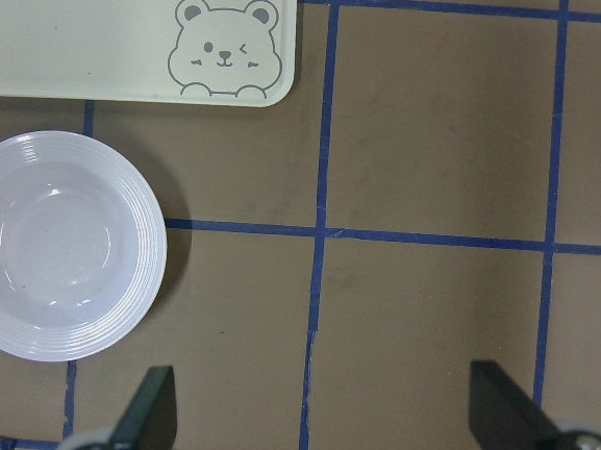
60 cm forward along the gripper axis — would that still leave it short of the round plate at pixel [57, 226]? No.
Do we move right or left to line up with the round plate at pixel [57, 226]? left
